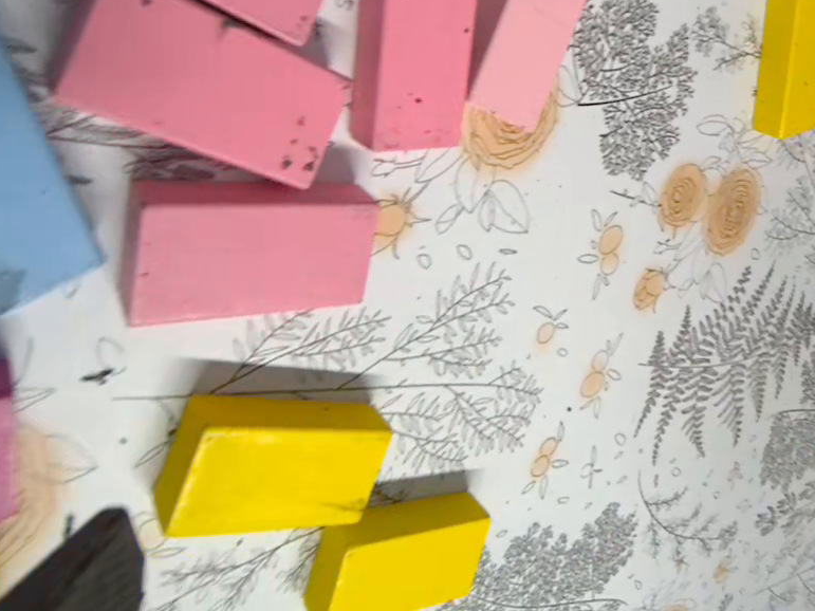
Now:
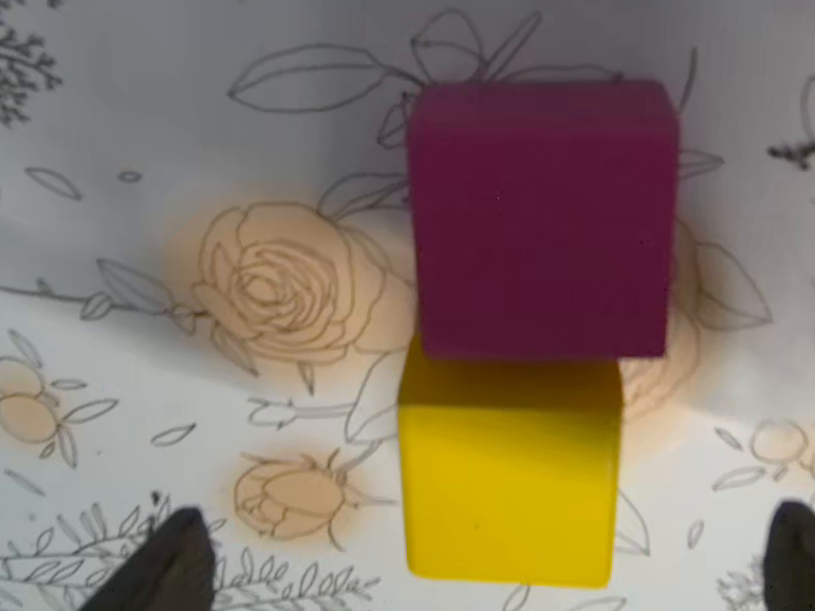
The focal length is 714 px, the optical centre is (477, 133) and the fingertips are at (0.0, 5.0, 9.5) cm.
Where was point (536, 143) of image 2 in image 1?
out of view
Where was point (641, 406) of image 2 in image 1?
[13, 546]
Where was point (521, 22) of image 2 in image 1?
out of view
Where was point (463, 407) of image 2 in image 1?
out of view
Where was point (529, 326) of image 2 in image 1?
out of view
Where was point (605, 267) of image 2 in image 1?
out of view
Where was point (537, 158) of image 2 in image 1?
out of view
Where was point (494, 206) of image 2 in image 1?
out of view
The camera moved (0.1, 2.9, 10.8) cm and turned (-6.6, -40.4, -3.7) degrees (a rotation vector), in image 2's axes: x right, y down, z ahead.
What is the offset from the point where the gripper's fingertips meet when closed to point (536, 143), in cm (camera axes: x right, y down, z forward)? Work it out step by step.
Same point in image 1: out of view, so can't triangulate
Estimated depth: about 7.7 cm
Right of the camera = (x - centre x) * depth / focal length = (536 - 477) * 7.7 / 714 = 0.6 cm
Down from the camera = (y - centre y) * depth / focal length = (143 - 133) * 7.7 / 714 = 0.1 cm
Offset = (right, down, depth) - fingertips = (0.6, 0.1, 7.7) - (0.0, 5.0, 9.5) = (0.6, -4.9, -1.8) cm
Between the fingers? no
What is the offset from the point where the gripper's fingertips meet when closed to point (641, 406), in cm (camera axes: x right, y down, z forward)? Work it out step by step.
Same point in image 1: (13, 546)
Lens distortion: small
With the camera's turn undone = (13, 546) rotated by (6.6, 40.4, 3.7) degrees = (560, 377)
Shift in x = 560 - 641 = -81 px
Pixels from centre = 560 - 477 = 83 px
Depth = (focal length * move right - pixels from centre * move ahead) / shift = (714 * 0.1 - 83 * 10.8) / (-81) = (71.4 - 896.4) / (-81) = -825 / (-81) = 10.2 cm
Right of the camera: about 2.3 cm
Down from the camera: about 3.7 cm
Offset = (right, down, depth) - fingertips = (2.3, 3.7, 10.2) - (0.0, 5.0, 9.5) = (2.3, -1.3, 0.7) cm
Between the fingers? maybe
